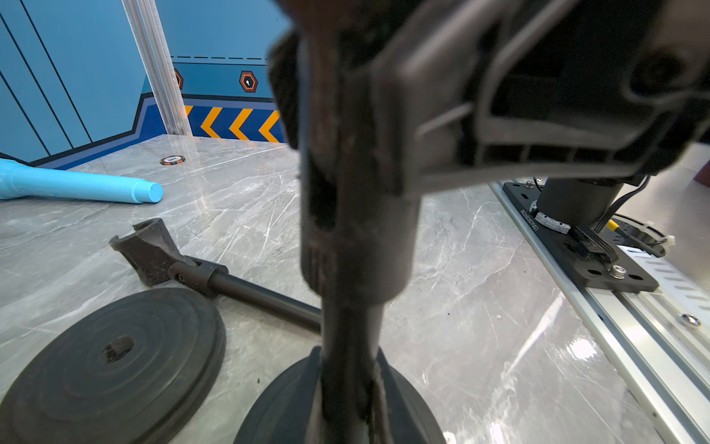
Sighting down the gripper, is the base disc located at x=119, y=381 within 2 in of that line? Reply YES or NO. NO.
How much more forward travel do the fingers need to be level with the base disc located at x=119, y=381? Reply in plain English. Along where the gripper points, the separation between its tips and the base disc located at x=119, y=381 is 0.024 m.
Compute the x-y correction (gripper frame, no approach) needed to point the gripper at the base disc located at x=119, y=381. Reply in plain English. The sideways and vertical offset from the gripper's axis to the base disc located at x=119, y=381 is 0.129 m left and 0.052 m down.
